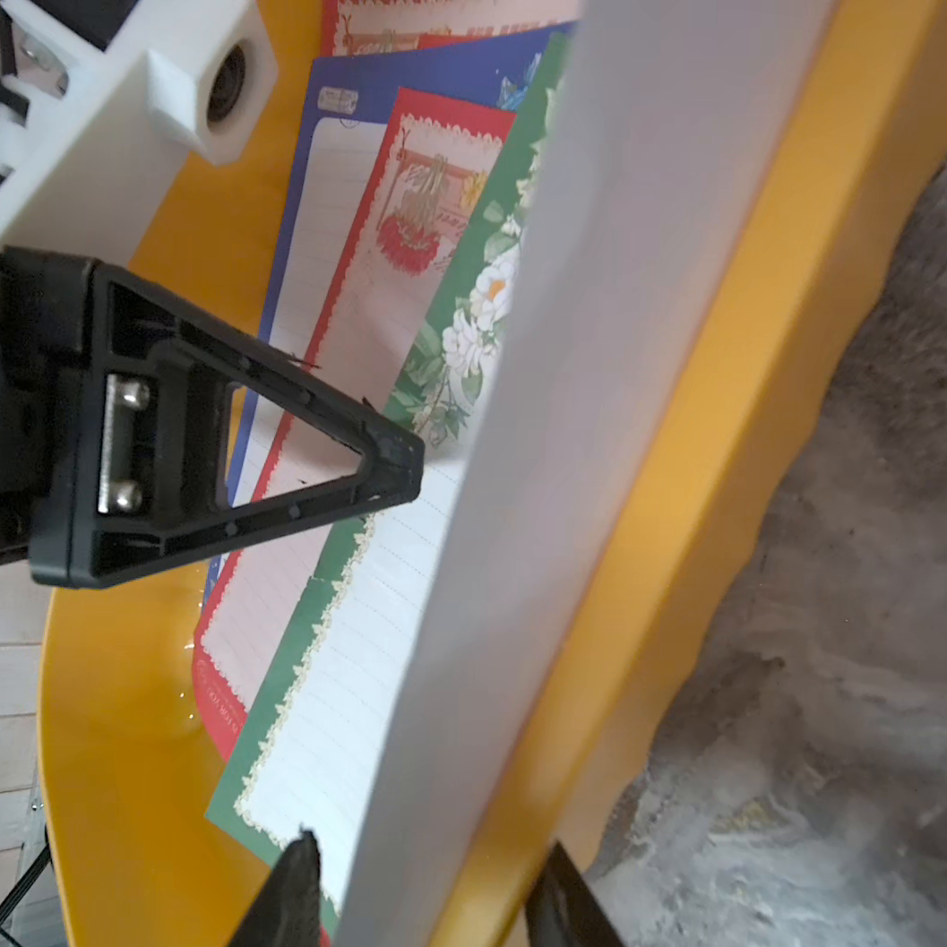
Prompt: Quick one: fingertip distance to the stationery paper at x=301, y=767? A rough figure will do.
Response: Looks like 4 inches.

